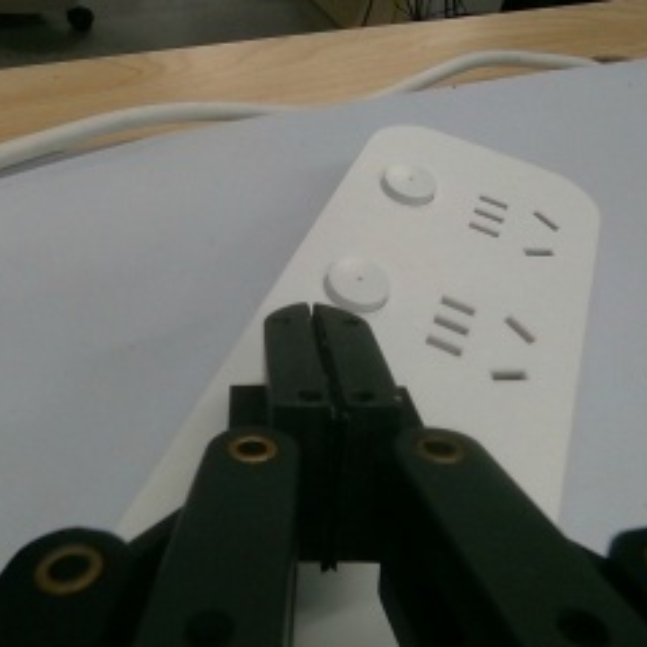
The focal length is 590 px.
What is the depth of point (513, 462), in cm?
10.8
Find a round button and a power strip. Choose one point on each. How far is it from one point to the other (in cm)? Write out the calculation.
Round button: at (357, 276), depth ≈ 13.2 cm
Power strip: at (446, 249), depth ≈ 14.3 cm
Offset across the image ≈ 2.5 cm
Depth offset = 14.3 − 13.2 = 1.1 cm
Straight-line distance = √(offset across the image² + depth offset²) = √(2.5² + 1.1²) = 2.7 cm
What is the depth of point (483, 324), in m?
0.13
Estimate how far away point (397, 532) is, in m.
0.07
